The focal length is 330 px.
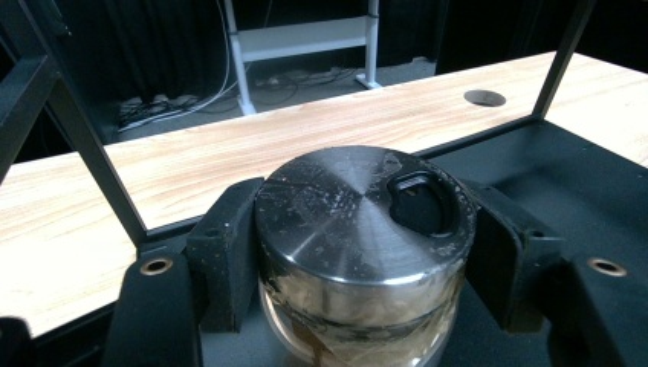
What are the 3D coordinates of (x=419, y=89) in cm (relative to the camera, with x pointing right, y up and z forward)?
(10.6, 10.6, 37.0)

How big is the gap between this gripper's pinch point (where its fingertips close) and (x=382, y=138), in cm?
19.0

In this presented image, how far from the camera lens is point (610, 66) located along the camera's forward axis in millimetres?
422

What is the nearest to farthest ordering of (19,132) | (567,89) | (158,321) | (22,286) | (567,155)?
(158,321) → (19,132) → (22,286) → (567,155) → (567,89)

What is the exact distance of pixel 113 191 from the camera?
0.622 feet

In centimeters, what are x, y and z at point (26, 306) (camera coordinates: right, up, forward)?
(-15.6, -6.4, 17.3)

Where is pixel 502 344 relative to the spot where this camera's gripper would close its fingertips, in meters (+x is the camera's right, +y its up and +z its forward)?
(0.068, -0.063, 0.030)

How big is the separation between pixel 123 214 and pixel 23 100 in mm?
94

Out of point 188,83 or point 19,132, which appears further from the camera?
point 188,83

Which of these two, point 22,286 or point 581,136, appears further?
point 581,136

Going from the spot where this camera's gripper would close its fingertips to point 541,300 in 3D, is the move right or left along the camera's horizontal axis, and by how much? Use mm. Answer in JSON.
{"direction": "right", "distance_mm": 36}

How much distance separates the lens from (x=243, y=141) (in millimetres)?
291

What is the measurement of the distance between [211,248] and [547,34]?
1.422m

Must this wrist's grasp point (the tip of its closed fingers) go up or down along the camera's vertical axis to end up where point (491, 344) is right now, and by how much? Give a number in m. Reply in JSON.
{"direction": "down", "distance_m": 0.063}

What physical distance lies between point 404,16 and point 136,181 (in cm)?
212.7

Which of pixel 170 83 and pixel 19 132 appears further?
pixel 170 83

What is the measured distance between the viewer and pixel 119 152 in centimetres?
28.2

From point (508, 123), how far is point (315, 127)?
6.63 inches

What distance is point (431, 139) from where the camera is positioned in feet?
0.948

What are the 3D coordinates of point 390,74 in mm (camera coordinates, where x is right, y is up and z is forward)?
(427, 711, 2140)

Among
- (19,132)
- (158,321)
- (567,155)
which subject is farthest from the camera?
(567,155)

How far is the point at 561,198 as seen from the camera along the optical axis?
21.7 cm

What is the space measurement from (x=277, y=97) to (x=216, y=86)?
0.336 meters

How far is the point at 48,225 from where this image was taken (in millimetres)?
224

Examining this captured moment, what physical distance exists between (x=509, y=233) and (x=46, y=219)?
0.282 meters

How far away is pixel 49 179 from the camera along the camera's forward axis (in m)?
0.269

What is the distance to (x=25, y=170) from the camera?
28.3 centimetres
